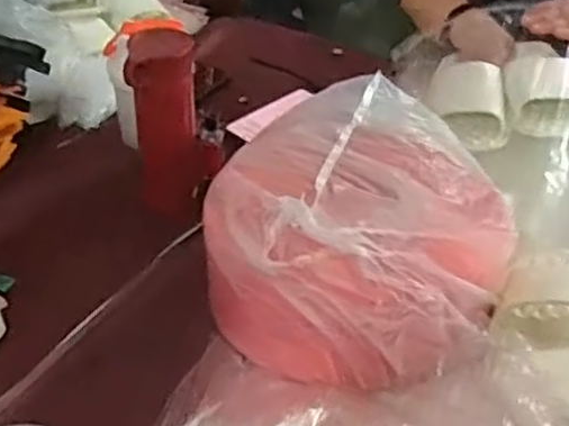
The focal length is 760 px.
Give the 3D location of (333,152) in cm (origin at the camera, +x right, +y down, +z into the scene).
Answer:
(4.6, -5.6, 70.7)

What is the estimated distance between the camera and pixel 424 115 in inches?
31.17

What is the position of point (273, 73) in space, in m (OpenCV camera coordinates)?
(-0.017, -0.219, 1.193)

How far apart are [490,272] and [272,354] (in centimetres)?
20.4

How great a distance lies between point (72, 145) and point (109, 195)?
0.09 metres

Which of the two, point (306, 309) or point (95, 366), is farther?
point (95, 366)

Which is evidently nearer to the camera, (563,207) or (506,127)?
(563,207)

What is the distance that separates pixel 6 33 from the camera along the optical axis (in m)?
0.97

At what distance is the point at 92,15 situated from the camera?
1.15 metres

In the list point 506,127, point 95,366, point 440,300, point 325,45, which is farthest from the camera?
point 325,45

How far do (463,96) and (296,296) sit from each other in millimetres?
451

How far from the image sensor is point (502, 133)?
892 millimetres

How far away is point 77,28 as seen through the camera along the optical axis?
109.7 centimetres

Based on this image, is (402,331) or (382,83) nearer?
(402,331)

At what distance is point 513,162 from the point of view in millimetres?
873

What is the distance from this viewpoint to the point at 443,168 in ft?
2.43

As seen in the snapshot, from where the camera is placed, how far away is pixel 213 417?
0.62m

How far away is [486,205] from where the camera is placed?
716 mm

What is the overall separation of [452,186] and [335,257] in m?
0.21

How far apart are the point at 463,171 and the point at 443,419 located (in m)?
0.25

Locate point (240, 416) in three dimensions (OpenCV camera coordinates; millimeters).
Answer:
(-36, 167, 620)

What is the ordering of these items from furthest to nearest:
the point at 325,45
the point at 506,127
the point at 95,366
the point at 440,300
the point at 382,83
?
1. the point at 325,45
2. the point at 506,127
3. the point at 382,83
4. the point at 95,366
5. the point at 440,300

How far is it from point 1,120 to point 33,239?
0.15 metres
